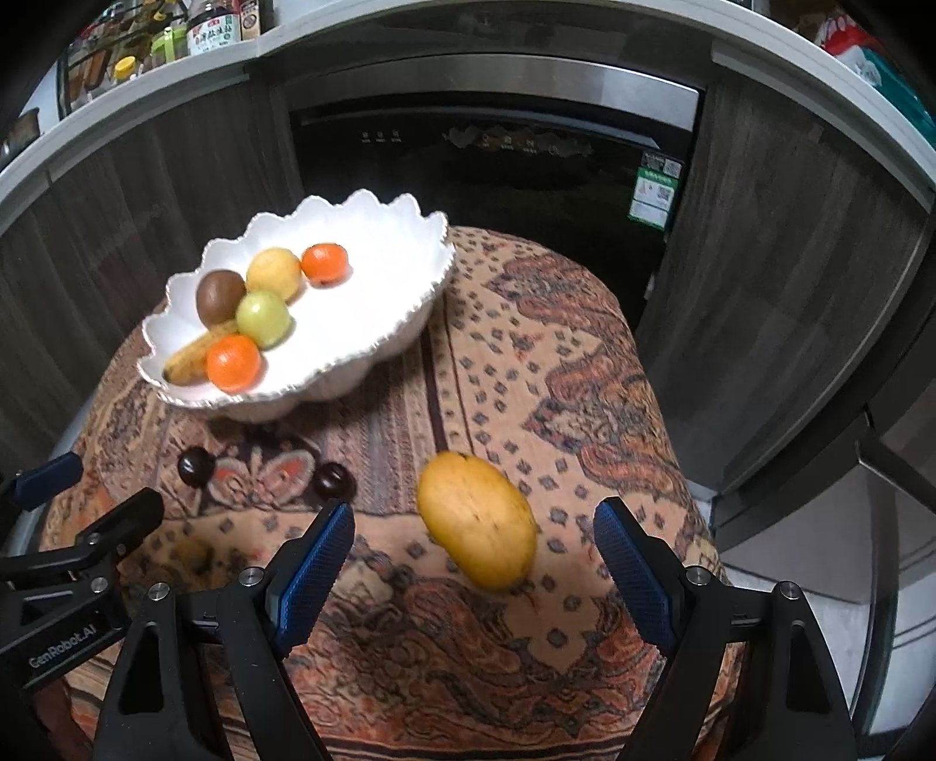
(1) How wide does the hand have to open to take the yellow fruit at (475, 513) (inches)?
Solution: 1.8 inches.
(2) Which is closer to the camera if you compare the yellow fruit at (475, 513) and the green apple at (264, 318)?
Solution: The yellow fruit.
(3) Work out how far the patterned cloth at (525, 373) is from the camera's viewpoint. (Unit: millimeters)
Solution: 262 millimeters.
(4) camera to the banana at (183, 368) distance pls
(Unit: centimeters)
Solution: 21.4 centimeters.
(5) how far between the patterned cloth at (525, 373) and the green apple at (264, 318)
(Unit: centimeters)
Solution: 21.2 centimeters.
